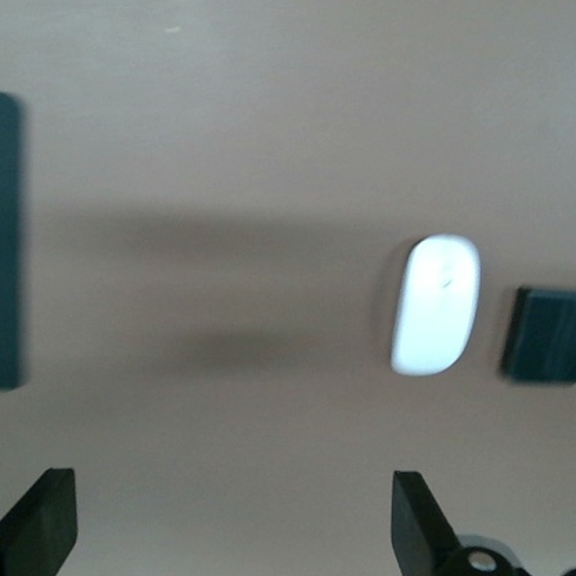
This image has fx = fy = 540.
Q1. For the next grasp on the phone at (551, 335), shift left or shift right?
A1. right

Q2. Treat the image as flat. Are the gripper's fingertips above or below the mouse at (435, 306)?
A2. Below

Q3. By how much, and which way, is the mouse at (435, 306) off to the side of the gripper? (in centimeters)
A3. 14.0 to the right

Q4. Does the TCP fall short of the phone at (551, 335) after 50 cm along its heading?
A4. No

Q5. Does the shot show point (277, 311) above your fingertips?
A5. Yes

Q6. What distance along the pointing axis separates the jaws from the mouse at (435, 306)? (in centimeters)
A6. 25.9

